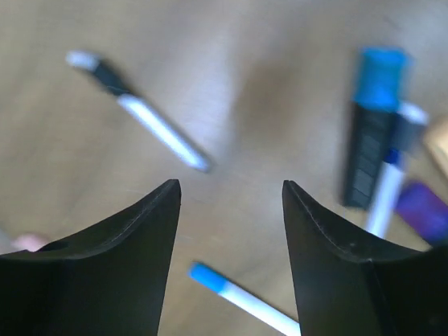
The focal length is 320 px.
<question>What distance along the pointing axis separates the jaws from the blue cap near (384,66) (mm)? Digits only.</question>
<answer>68</answer>
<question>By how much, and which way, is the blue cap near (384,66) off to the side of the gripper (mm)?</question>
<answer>right 86</answer>
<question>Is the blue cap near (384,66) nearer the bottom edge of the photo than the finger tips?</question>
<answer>no</answer>
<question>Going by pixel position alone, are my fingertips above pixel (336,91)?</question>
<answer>no</answer>
